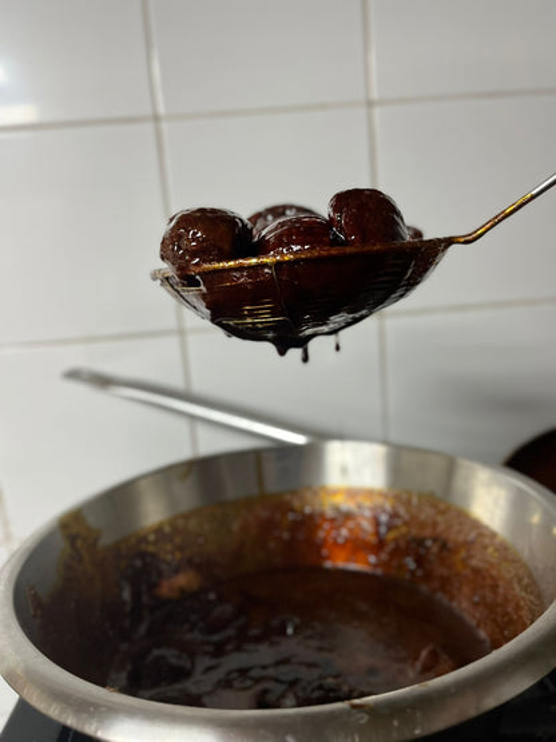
Is the white ceramic tile at (x=267, y=158) more remote from the camera than the dark glazed dough ball at (x=205, y=238)?
A. Yes B. No
A. Yes
Depth-wise, which is further back, the spot at pixel (x=503, y=550) or the pan handle at (x=191, y=405)?
A. the spot at pixel (x=503, y=550) B. the pan handle at (x=191, y=405)
B. the pan handle at (x=191, y=405)
The spot at pixel (x=507, y=149) — depth?
A. 31.1 centimeters B. 65.0 centimeters C. 14.9 centimeters
B. 65.0 centimeters
Along the viewing direction, how far away is the spot at pixel (x=389, y=373)?
A. 20.2 centimeters B. 37.1 centimeters C. 68.2 centimeters
C. 68.2 centimeters
How far away from the viewer does the spot at pixel (x=310, y=522) sit?
A. 32.4 centimeters B. 61.3 centimeters
B. 61.3 centimeters
Measure the straight-line distance from the spot at pixel (x=310, y=522) to the dark glazed dough ball at (x=205, y=238).
A. 23.0 centimeters B. 12.9 centimeters
A. 23.0 centimeters
Kindly provide the distance between the white ceramic tile at (x=267, y=158) and the pan handle at (x=191, y=405).
A. 32.5 centimeters B. 16.9 centimeters
B. 16.9 centimeters
